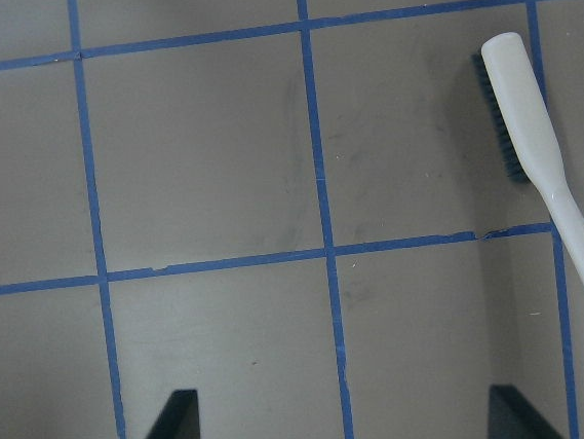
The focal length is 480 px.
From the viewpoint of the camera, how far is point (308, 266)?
0.504 meters

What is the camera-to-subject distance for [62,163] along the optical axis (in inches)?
20.27

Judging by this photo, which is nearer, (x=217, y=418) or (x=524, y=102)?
(x=524, y=102)

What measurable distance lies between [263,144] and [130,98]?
14.8 cm

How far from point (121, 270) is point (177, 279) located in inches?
2.37

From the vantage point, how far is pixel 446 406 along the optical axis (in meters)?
0.500

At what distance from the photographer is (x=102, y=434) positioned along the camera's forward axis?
51.8 centimetres

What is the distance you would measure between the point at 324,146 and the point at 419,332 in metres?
0.221

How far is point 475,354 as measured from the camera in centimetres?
49.7

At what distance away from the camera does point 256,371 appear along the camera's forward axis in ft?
1.671

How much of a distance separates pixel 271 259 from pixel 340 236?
0.252ft

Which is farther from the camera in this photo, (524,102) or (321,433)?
(321,433)

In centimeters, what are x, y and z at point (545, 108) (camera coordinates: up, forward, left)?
(10.4, 44.3, -23.9)

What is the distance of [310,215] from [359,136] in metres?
0.098

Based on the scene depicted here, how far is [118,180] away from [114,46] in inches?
5.54

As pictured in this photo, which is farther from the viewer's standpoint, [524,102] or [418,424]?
[418,424]

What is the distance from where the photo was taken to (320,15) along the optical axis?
499mm

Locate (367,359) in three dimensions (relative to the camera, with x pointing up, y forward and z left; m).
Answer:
(-0.149, 0.503, -0.081)

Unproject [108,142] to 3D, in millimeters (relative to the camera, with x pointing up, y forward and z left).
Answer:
(82, 512, 195)

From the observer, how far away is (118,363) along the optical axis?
516mm

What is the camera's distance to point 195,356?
20.17 inches
